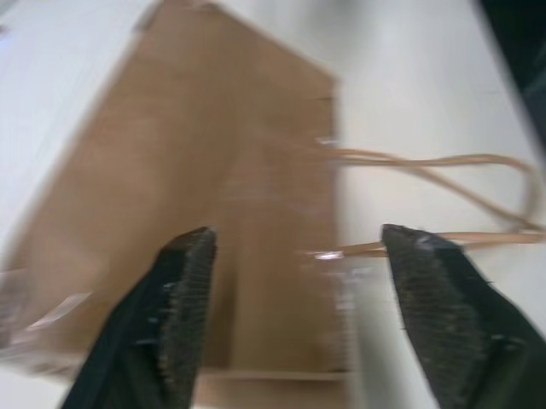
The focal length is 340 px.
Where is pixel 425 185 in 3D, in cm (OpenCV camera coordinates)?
(8.3, -1.1, 18.3)

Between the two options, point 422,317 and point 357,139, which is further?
point 357,139

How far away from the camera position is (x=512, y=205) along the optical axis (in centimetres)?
16.8

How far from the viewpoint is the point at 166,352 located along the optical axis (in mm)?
62

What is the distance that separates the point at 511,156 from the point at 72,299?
0.212 meters

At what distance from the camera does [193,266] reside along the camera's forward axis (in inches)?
3.05

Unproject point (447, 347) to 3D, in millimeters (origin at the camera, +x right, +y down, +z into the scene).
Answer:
(36, 29, 68)

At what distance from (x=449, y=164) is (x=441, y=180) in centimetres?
1.2

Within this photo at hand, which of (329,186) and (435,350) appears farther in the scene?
(329,186)

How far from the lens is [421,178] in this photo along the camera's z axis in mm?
186

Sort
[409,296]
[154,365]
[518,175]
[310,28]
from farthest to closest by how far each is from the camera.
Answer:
[310,28] > [518,175] > [409,296] > [154,365]

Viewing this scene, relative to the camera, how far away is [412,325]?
0.271ft

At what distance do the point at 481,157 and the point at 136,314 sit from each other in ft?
0.625

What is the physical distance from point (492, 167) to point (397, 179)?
0.050 m

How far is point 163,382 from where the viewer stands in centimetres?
6.2

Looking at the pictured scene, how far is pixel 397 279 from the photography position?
0.308 ft

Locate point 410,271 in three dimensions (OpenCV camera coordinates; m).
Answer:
(0.034, 0.016, 0.083)

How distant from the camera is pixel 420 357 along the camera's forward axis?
8.0 cm

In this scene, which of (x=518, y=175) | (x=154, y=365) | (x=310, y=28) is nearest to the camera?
(x=154, y=365)

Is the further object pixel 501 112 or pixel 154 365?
pixel 501 112

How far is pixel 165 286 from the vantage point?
0.069 m

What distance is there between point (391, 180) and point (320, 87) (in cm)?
8.6
